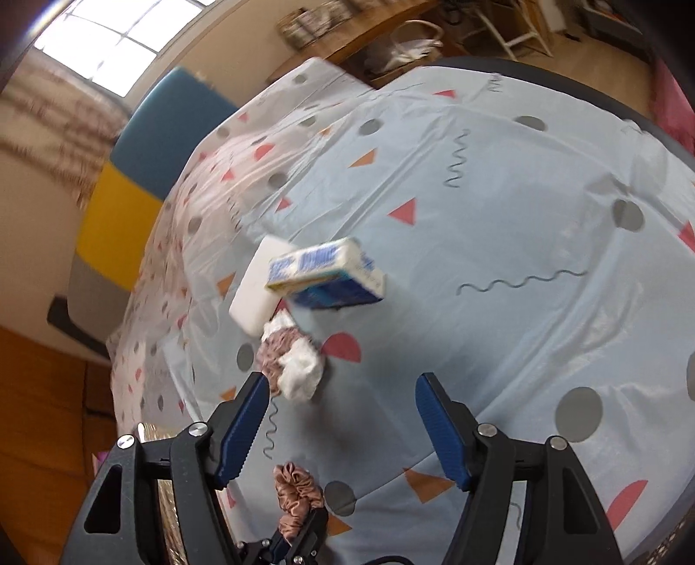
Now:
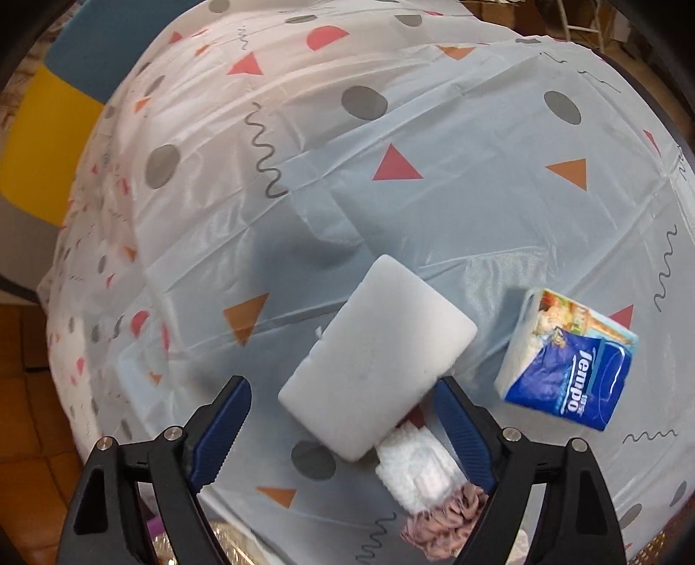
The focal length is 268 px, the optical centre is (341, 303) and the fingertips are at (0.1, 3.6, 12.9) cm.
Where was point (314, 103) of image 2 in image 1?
[255, 187]
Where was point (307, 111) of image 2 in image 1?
[252, 192]
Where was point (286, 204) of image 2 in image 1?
[242, 232]
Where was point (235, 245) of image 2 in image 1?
[223, 254]
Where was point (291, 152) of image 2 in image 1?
[245, 211]
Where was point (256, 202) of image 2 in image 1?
[231, 234]
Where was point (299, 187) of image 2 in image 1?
[248, 224]
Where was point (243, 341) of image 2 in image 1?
[223, 297]
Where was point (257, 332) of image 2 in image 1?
[230, 290]
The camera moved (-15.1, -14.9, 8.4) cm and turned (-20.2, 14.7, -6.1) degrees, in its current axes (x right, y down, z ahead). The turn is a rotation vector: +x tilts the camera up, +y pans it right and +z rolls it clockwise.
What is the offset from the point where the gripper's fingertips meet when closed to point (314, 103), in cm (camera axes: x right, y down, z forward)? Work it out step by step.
Same point in image 1: (255, 187)
Lens distortion: too large to triangulate
Estimated depth ~ 13.5 cm
Right of the camera ~ -1.7 cm
Down from the camera ~ -12.7 cm
From the fingertips = (right, down, depth) - fingertips = (-1.7, -12.7, 13.5) - (0.1, 3.6, 12.9) = (-1.8, -16.3, 0.6) cm
Would the fingertips close on that exact spot? no
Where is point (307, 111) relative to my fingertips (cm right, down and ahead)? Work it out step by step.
Same point in image 1: (252, 192)
Lens distortion: too large to triangulate
Estimated depth ~ 13.6 cm
Right of the camera ~ -2.2 cm
Down from the camera ~ -12.0 cm
From the fingertips = (right, down, depth) - fingertips = (-2.2, -12.0, 13.6) - (0.1, 3.6, 12.9) = (-2.3, -15.6, 0.7) cm
Would the fingertips close on that exact spot? no
